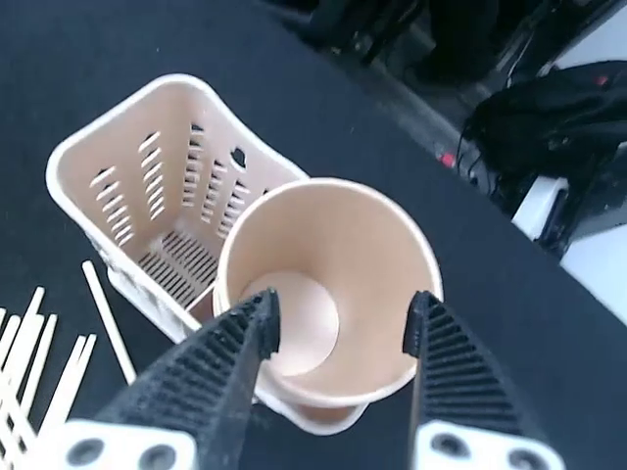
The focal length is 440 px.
Distance of the surface at (214, 384) from the lens, in centimetres? No need to be exact. 9 centimetres.
How far is the surface at (516, 316) from where the picture was taken, in centimetres? No need to be exact. 38 centimetres.
Work out how far the surface at (211, 436) is from the camera's viewpoint. I need it in centimetres. No need to be exact. 8 centimetres.
Work out whether the surface at (304, 138) or the surface at (125, 208) is the more distant one. The surface at (304, 138).
